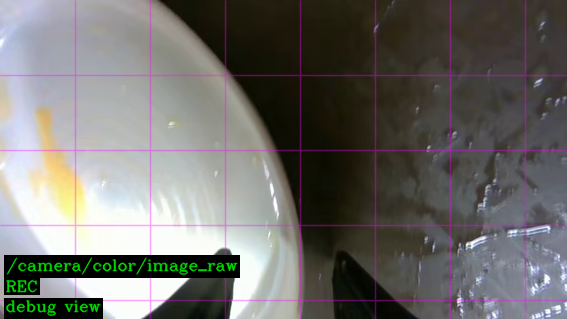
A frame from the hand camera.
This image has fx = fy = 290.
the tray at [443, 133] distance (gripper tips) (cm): 6.4
